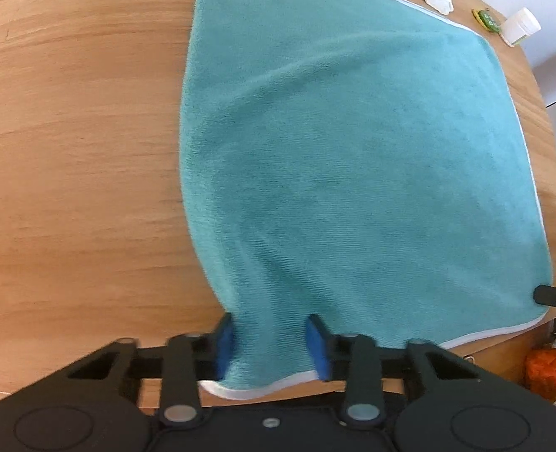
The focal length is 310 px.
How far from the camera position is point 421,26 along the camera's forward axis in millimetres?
261

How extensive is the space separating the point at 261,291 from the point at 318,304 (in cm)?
3.6

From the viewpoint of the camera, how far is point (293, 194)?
0.621ft

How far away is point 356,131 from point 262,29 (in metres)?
0.107

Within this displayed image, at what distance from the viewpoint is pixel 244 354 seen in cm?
15.0

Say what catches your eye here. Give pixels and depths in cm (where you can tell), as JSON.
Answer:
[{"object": "white bottle", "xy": [519, 26]}, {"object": "round wooden table", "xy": [42, 147], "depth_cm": 15.4}, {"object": "teal towel", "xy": [336, 159], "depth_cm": 20.2}]

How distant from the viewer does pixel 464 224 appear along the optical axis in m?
0.231

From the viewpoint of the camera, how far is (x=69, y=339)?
146 millimetres

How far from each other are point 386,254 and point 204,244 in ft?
0.392

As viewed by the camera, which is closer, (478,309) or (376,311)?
(376,311)

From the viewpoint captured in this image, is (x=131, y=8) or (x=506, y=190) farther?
(x=506, y=190)

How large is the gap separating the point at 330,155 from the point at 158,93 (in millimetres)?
120

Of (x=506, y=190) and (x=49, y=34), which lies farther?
(x=506, y=190)

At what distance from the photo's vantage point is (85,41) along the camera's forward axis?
0.553 ft

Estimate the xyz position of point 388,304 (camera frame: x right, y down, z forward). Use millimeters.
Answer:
(72, 50, 190)

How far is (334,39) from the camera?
22.1cm

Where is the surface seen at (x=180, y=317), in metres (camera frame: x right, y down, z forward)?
(-0.056, 0.052, 0.167)

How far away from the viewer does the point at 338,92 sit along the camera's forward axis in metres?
0.212
